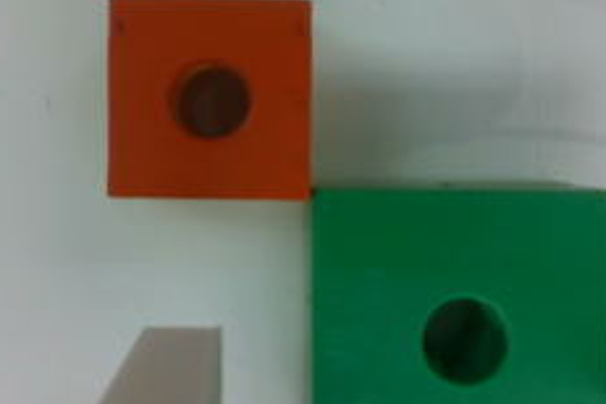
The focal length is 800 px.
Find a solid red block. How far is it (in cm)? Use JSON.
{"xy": [211, 74], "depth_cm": 15.6}
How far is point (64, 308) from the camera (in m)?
0.183
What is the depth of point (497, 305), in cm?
15.1
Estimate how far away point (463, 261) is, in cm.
15.1
